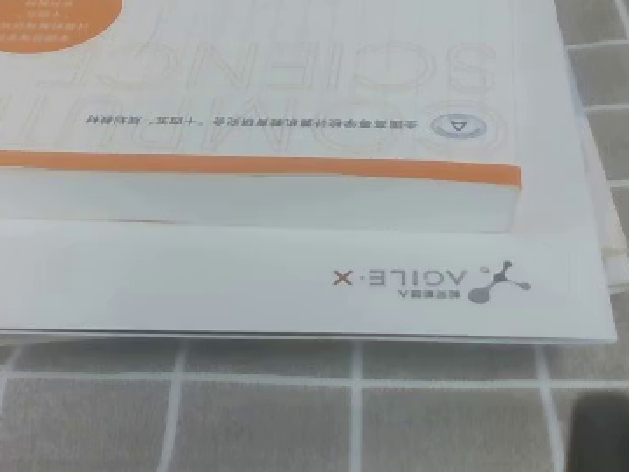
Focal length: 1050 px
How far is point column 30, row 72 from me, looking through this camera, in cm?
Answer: Around 31.7 cm
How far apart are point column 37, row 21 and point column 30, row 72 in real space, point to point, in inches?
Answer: Around 1.1 in
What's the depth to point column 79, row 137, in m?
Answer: Around 0.292 m
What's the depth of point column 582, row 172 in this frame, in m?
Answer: Around 0.299 m
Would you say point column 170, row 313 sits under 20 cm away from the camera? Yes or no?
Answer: No
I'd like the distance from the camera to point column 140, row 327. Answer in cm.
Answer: Around 26.7 cm
